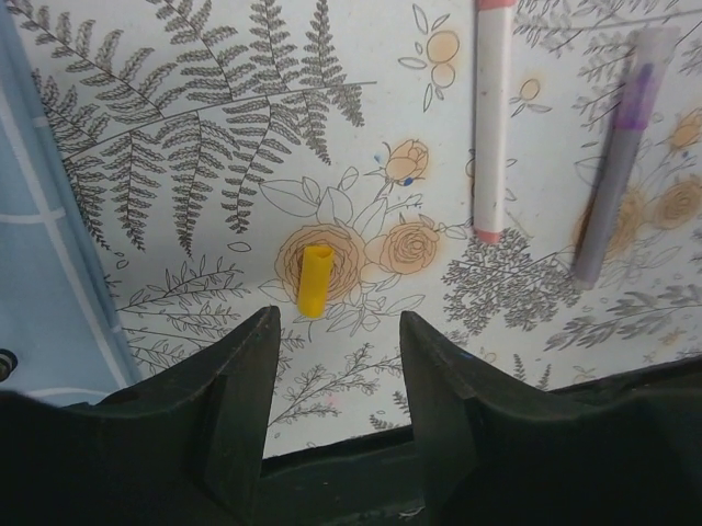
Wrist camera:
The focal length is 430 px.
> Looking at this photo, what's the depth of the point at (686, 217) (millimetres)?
The camera is 225 millimetres from the point at (686, 217).
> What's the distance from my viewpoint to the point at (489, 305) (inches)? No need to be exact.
I'd say 9 inches.
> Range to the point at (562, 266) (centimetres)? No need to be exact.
Somewhere near 22 centimetres.
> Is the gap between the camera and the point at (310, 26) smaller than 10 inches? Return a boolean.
true
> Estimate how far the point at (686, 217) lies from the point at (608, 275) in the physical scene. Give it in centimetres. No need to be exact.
About 5 centimetres apart.
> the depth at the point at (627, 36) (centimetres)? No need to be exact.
Depth: 17 centimetres.
